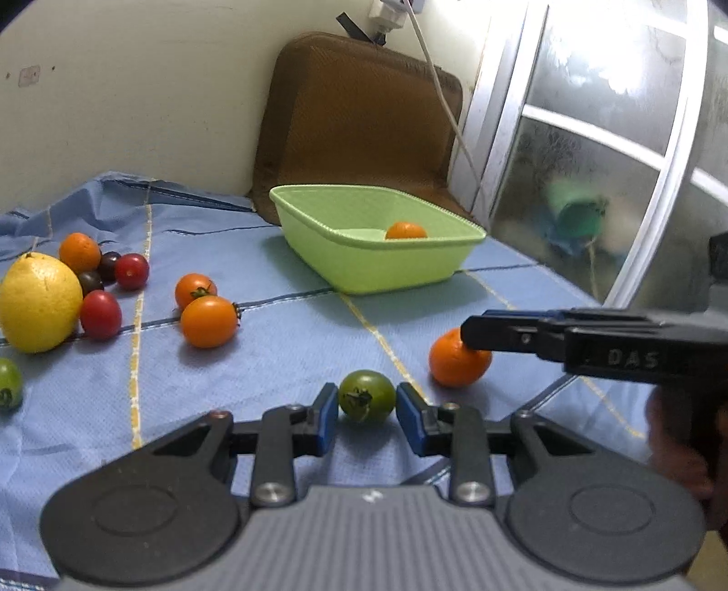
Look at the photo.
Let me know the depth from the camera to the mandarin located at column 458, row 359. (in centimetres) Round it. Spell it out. nineteen centimetres
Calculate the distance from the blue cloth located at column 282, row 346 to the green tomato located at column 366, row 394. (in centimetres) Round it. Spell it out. eight centimetres
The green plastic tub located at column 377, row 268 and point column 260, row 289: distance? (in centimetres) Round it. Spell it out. nine centimetres
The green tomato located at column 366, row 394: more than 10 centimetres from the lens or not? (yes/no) yes
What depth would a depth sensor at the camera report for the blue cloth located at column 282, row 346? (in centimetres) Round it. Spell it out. twenty centimetres
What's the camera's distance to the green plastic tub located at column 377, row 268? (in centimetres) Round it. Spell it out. twenty-five centimetres
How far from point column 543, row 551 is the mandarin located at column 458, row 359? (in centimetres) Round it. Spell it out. fifteen centimetres
